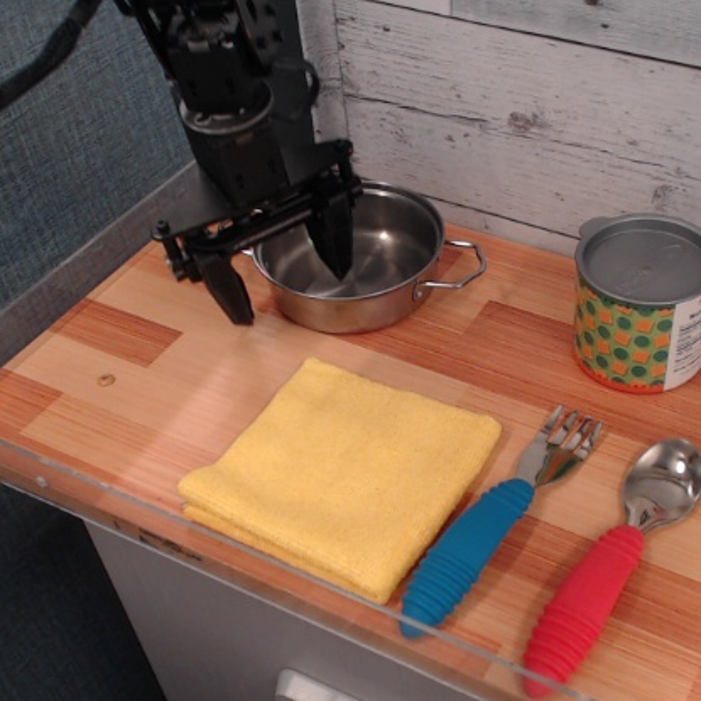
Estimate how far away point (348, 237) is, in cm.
50.7
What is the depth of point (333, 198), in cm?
48.8
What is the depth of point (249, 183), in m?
0.459
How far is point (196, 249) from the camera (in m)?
0.472
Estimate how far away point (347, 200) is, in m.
0.493
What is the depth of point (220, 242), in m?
0.479
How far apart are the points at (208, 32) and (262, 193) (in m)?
0.077
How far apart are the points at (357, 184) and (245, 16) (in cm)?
11.6
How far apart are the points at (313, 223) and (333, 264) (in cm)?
2.2
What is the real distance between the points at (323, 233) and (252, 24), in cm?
12.2
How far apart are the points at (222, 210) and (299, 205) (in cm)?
4.1
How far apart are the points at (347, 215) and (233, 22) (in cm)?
10.9
